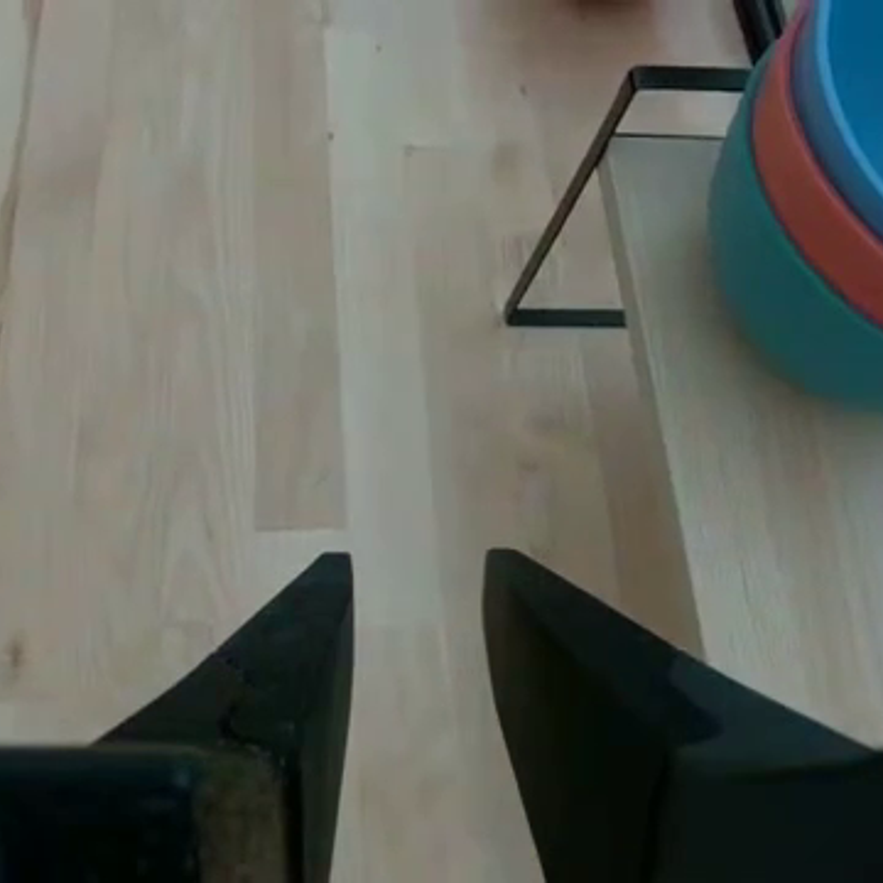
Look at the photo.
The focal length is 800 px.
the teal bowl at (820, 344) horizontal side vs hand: right
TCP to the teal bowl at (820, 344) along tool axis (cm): 13.5
